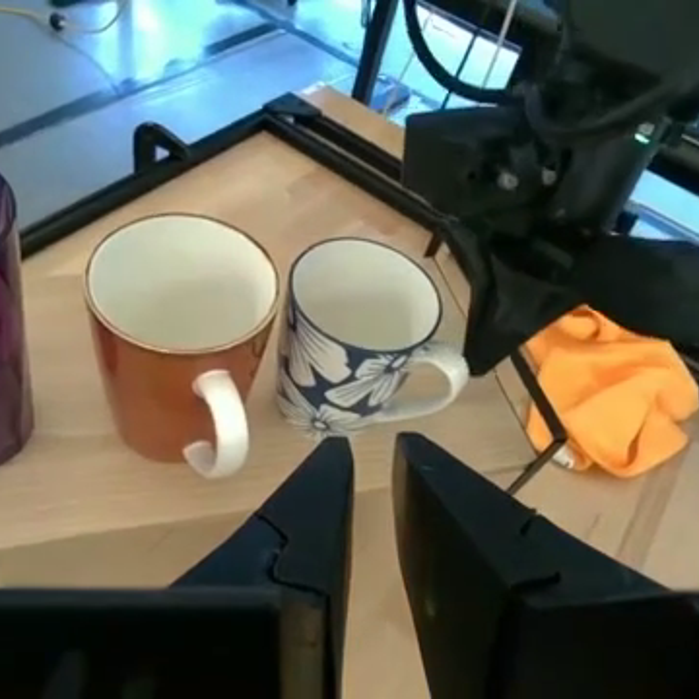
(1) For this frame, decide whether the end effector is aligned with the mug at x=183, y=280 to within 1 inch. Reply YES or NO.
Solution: NO
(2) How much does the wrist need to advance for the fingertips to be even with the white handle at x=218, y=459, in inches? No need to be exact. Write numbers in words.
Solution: six inches
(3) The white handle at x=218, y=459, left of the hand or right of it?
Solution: left
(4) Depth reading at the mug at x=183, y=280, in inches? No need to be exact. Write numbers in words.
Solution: twelve inches
